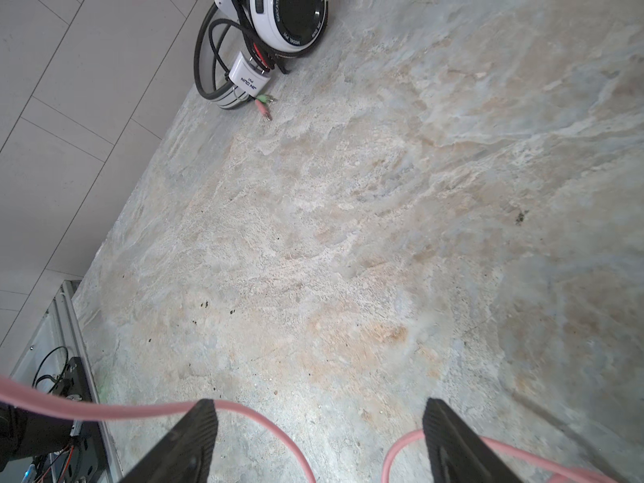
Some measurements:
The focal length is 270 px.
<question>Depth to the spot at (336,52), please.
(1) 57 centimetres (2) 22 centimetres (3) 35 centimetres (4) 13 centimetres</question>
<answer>(3)</answer>
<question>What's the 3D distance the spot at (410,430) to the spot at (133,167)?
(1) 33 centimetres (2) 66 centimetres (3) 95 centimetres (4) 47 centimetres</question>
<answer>(2)</answer>
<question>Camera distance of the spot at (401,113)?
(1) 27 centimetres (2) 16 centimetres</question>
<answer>(1)</answer>
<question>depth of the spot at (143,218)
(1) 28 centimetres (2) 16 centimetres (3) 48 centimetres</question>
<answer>(3)</answer>
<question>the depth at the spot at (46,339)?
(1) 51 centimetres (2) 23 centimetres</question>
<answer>(1)</answer>
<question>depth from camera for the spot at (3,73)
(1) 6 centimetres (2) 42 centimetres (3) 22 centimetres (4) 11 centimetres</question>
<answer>(2)</answer>
